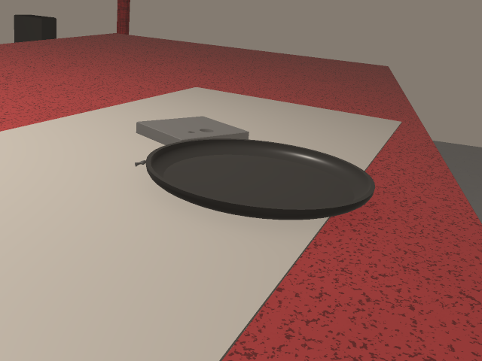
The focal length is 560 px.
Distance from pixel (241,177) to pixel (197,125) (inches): 5 inches
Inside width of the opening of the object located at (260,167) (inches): 6 inches
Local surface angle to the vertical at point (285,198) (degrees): 90 degrees
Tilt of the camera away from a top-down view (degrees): 72 degrees
